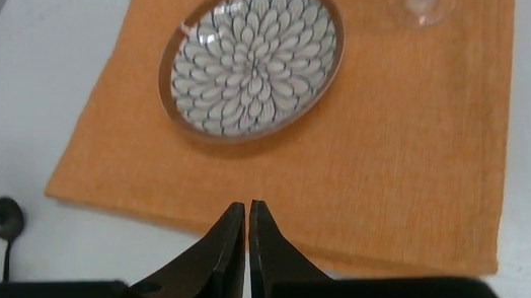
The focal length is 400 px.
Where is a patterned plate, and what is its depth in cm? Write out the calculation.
Pixel: (254, 55)
Edge pixels: (166, 110), (336, 10)
Apparent span = √((336 - 166)² + (110 - 10)²) = 197 px
True span ≈ 20.0 cm
Depth = focal length · true span / apparent span = 400 · 20.0 / 197 = 40.6 cm
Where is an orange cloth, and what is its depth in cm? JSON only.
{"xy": [380, 183], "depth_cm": 34.0}
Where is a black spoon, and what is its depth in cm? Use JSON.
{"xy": [7, 219], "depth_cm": 46.7}
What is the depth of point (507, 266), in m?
0.300
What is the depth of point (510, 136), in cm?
33.5
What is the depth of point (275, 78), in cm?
42.0
